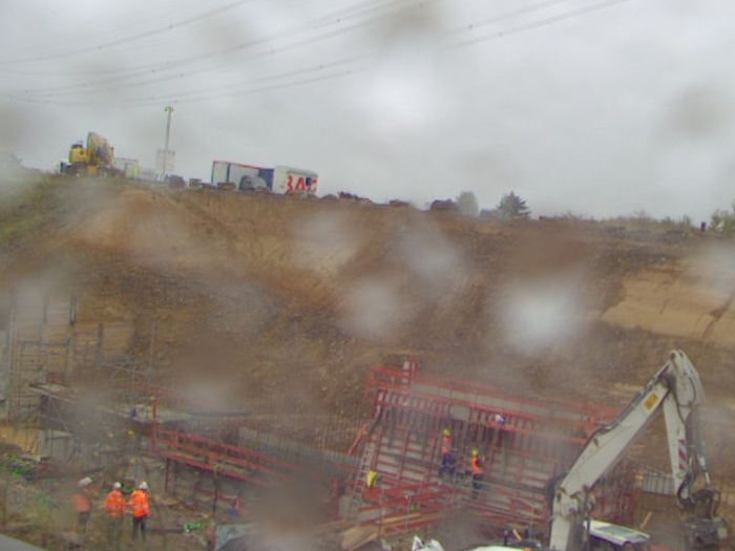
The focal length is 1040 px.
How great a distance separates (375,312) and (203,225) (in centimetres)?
1862

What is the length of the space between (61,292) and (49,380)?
15426mm

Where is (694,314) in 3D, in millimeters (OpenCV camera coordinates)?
(18806, 2138, 58515)

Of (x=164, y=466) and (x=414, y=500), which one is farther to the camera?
(x=164, y=466)

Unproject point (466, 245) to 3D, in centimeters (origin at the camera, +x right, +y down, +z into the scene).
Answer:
(686, -198, 7082)

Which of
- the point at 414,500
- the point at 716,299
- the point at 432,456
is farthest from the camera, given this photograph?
the point at 716,299

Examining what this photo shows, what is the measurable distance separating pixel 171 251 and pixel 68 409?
21961mm

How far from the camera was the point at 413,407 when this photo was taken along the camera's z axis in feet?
129

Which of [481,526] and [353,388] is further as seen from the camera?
[353,388]

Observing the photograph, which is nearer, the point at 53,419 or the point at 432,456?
the point at 432,456

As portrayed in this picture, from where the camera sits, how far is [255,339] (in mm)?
67098

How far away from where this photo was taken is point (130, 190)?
258ft

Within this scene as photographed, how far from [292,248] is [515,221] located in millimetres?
16232

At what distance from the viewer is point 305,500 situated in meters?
41.1

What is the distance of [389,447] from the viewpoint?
40.8 m

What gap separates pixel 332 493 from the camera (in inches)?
1584

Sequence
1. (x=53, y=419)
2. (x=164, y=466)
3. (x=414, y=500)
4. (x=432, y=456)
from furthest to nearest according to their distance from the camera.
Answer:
(x=53, y=419) → (x=164, y=466) → (x=432, y=456) → (x=414, y=500)

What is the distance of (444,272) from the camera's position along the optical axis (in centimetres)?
6914

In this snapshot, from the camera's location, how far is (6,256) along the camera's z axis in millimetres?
73254

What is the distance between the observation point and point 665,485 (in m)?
40.9

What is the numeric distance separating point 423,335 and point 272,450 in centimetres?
1919

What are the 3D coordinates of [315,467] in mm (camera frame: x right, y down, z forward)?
(-1986, 7100, 39659)

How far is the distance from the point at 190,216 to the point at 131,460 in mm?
32778
